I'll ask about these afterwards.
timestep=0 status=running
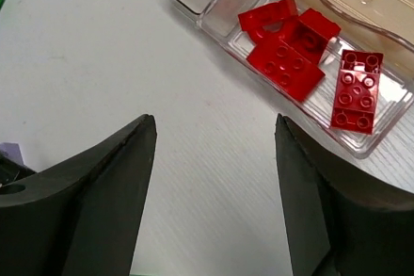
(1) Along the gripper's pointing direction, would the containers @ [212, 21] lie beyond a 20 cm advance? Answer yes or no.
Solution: no
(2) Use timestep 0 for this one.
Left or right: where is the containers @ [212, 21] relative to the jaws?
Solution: left
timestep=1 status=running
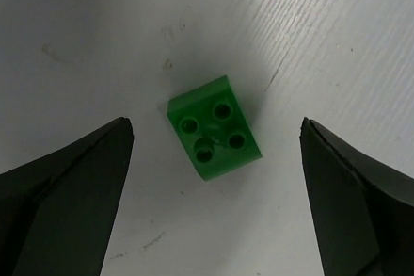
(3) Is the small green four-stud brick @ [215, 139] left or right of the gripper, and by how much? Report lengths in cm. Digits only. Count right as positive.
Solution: -0.1
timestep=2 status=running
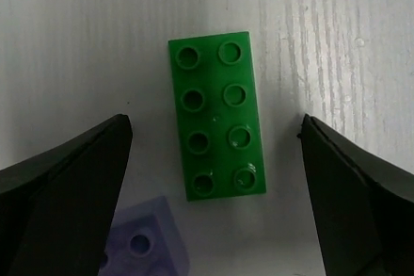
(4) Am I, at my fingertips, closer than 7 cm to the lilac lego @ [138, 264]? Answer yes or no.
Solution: yes
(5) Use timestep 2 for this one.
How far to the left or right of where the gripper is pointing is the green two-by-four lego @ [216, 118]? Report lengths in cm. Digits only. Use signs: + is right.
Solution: +0.1
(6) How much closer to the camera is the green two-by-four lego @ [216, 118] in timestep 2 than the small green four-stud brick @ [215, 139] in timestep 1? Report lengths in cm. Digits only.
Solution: 3.0
